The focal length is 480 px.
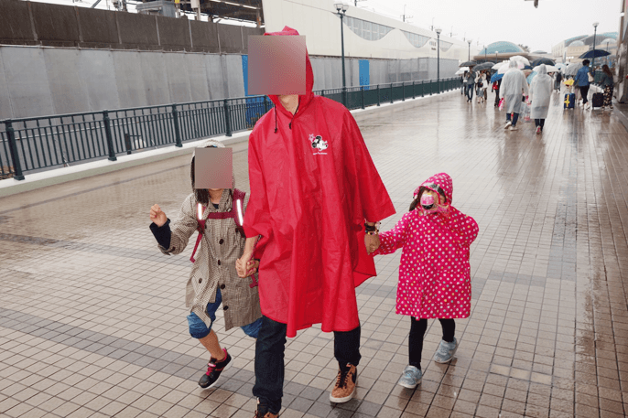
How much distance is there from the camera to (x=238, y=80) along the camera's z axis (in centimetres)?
2321

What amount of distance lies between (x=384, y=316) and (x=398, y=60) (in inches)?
1665

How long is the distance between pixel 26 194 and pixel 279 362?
8.62 meters

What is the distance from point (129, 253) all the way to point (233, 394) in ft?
10.7

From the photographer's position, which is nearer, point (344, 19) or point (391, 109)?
point (391, 109)

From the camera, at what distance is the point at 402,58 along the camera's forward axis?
4551 centimetres

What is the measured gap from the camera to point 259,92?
2228mm

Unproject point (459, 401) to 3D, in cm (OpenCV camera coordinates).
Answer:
(84, 112, 275)

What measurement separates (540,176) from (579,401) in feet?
20.5

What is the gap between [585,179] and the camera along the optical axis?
785 centimetres

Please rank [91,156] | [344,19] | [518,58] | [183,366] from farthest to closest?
1. [344,19]
2. [518,58]
3. [91,156]
4. [183,366]

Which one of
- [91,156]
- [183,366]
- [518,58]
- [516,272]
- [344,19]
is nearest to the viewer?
[183,366]

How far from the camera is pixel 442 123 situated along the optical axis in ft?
54.7

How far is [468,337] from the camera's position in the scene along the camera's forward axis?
3423 millimetres

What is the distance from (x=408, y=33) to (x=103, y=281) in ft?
158

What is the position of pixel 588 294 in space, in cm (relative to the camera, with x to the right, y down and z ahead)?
(230, 71, 399)

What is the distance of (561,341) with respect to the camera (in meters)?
3.29

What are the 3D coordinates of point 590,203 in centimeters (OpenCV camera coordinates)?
(380, -8, 655)

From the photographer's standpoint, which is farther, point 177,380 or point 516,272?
point 516,272

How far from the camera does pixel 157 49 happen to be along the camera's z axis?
18.5 metres

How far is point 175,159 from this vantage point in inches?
483

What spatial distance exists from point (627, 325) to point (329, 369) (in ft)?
7.30

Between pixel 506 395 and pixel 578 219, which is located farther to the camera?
pixel 578 219
